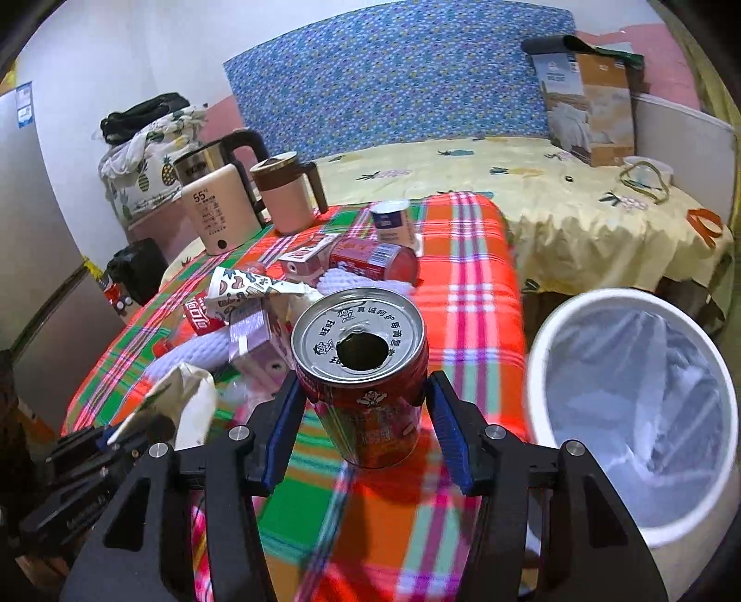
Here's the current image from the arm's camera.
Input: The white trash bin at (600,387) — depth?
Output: ~230 millimetres.
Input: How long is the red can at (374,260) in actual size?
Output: ~92 millimetres.
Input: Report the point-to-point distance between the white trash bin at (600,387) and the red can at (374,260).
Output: ~295 millimetres.
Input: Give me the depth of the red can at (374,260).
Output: ~260 millimetres.
